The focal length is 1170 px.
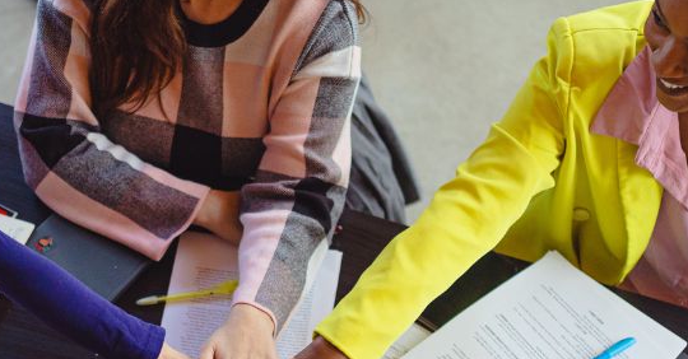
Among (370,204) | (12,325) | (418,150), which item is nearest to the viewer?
(12,325)

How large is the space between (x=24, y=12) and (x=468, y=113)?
4.14 feet

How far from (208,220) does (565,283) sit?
533mm

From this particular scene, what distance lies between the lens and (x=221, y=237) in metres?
1.77

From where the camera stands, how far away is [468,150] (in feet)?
9.95

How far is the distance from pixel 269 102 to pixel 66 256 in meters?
0.39

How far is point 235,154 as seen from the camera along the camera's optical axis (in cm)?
185

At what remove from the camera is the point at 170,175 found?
1.79 meters

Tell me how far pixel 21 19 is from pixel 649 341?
2.19 meters

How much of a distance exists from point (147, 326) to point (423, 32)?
1.89m

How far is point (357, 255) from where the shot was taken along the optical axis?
175 centimetres

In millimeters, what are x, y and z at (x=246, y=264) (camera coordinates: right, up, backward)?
(-140, -121, -1662)

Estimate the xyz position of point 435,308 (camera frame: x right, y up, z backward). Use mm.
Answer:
(130, -186, -1678)

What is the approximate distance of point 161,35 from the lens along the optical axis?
1738 millimetres

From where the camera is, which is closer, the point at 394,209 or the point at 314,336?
the point at 314,336

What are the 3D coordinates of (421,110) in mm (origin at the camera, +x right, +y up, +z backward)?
(201, 182, -3120)

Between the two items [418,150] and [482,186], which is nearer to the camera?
[482,186]

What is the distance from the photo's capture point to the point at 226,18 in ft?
5.81

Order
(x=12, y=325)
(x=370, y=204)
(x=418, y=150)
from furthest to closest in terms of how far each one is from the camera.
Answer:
(x=418, y=150)
(x=370, y=204)
(x=12, y=325)

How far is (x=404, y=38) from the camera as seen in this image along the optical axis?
3267 mm

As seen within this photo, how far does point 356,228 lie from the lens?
70.0 inches

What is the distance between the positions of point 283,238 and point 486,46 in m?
1.72

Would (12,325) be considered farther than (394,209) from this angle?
No
